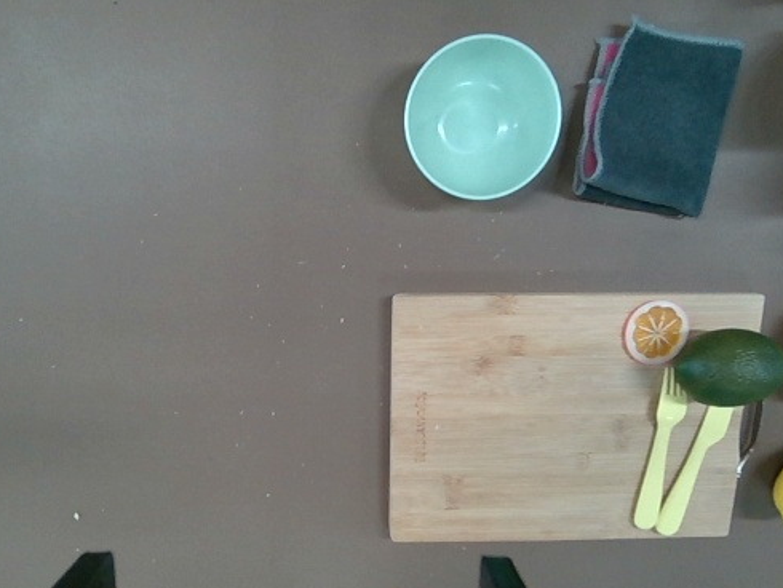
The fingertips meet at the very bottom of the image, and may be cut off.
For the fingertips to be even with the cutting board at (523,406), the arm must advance 0.396 meters.
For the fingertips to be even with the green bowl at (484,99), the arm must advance 0.363 meters.
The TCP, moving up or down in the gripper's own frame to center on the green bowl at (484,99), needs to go 0.219 meters up.
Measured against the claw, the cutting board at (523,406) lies right.
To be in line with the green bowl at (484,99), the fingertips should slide 0.129 meters right.
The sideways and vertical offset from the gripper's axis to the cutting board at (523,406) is 0.178 meters right and 0.042 meters down.
